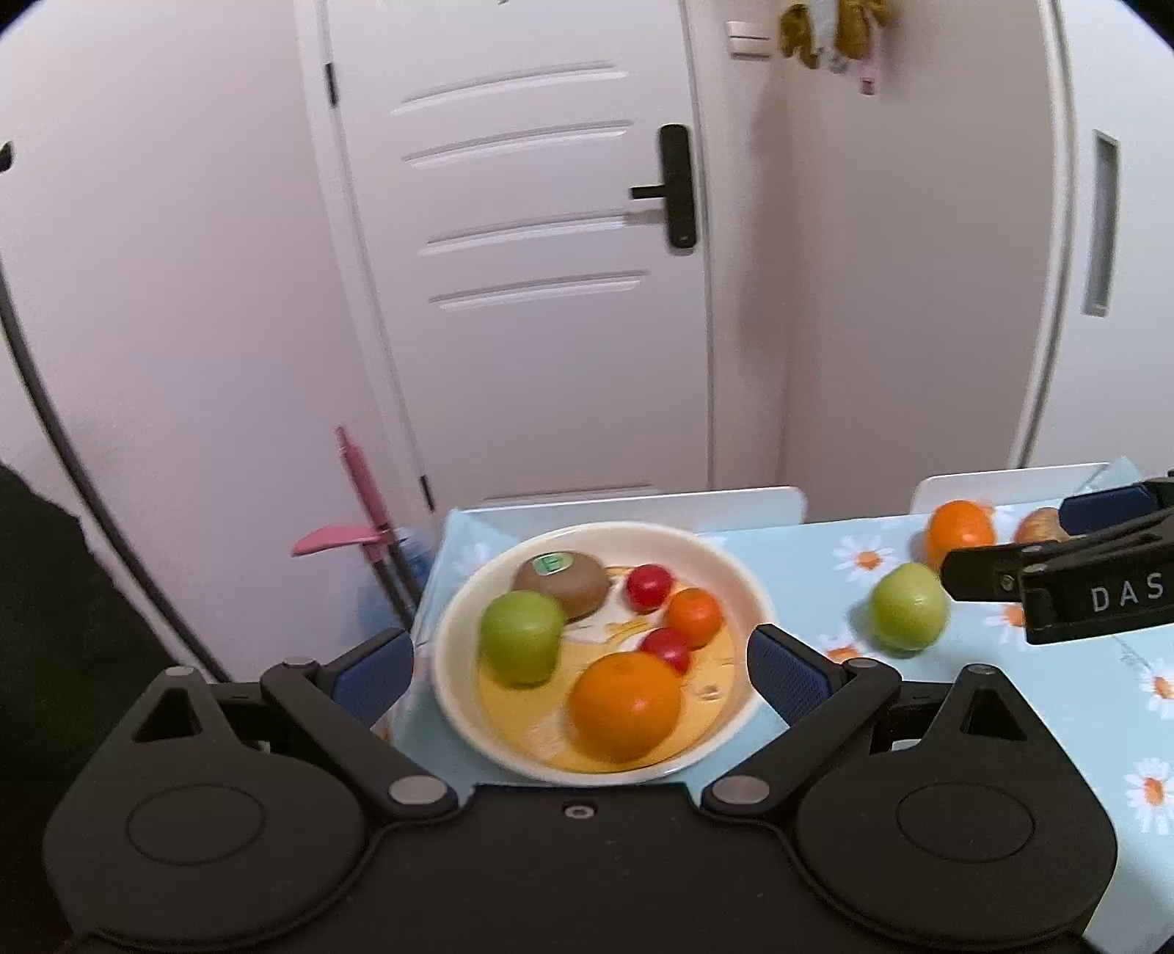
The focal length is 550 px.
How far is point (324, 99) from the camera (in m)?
0.85
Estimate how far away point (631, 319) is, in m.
1.18
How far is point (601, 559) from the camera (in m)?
0.39
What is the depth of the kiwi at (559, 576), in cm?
35.8
